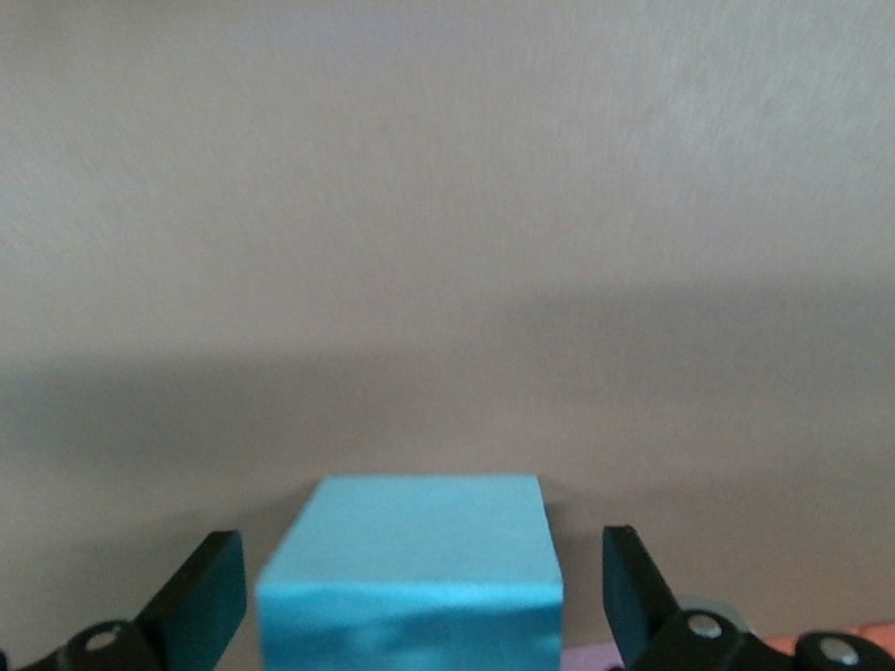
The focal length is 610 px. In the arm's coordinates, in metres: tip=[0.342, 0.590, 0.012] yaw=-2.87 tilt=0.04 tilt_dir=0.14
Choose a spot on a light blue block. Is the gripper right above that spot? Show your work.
Light blue block: at (404, 583)
Spot straight below the gripper: (425, 535)
Offset right in the image ≈ 0.000 m
Offset up in the image ≈ 0.009 m (measured parallel to the ground, though from here the point appears below the landing spot)
Image right, in the arm's axes = (cos(yaw), sin(yaw)) = (cos(-2.87), sin(-2.87)) = (-0.963, -0.268)
Image up, in the arm's axes = (-sin(yaw), cos(yaw)) = (0.268, -0.963)
Move = offset right × image right + offset up × image up = 0.000 × (-0.963, -0.268) + 0.009 × (0.268, -0.963) = (0.002, -0.009) m
Goal = tip + move = (0.342, 0.590) + (0.002, -0.009) = (0.344, 0.581) m
Distance to move = √(0.002² + (-0.009)²) = 0.009 m
Lined up (within 0.02 m)? 0.009 < 0.02, so yes
